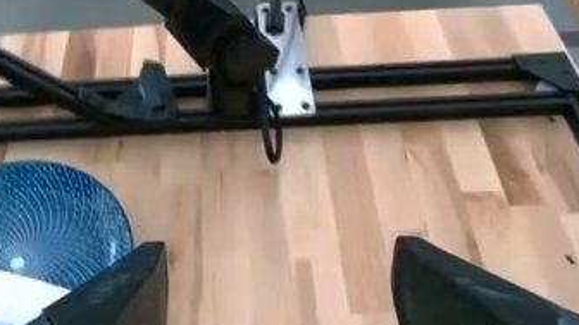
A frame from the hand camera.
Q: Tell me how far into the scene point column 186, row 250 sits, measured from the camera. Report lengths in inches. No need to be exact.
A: 21 inches.
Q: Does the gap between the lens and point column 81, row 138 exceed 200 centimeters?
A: No.
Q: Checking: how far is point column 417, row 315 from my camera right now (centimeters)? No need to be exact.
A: 10 centimeters.
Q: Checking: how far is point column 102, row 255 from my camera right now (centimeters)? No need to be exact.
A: 50 centimeters.
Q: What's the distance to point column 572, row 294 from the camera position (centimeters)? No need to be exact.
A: 53 centimeters.
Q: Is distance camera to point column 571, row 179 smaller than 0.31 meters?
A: No.
